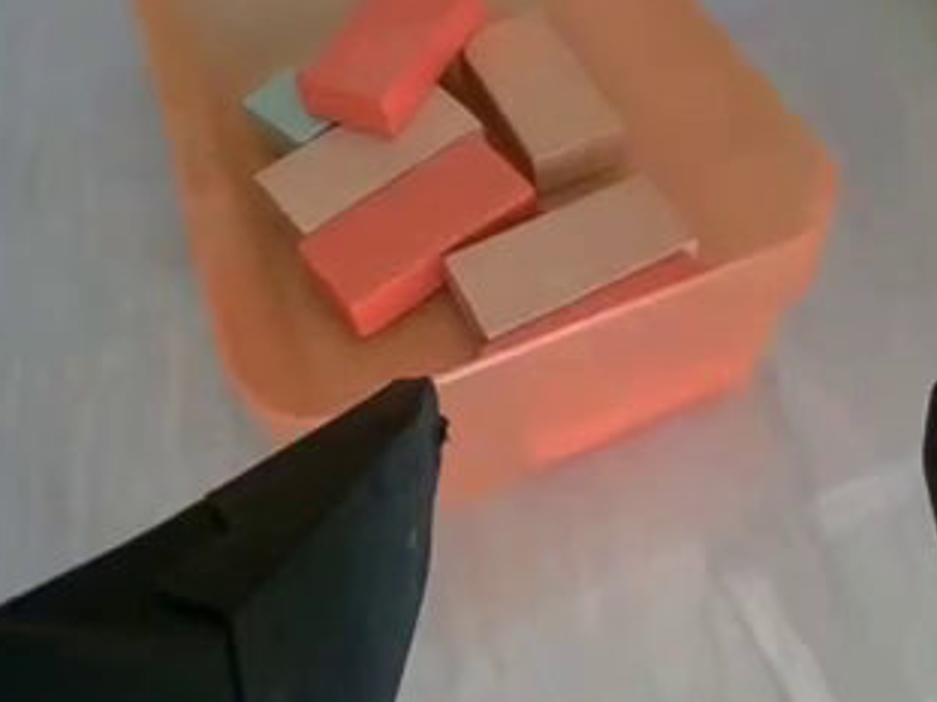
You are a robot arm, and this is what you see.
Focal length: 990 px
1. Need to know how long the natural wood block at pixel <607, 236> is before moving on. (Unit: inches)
That's around 2.4 in.
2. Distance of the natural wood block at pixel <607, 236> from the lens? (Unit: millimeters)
Somewhere near 257 mm.
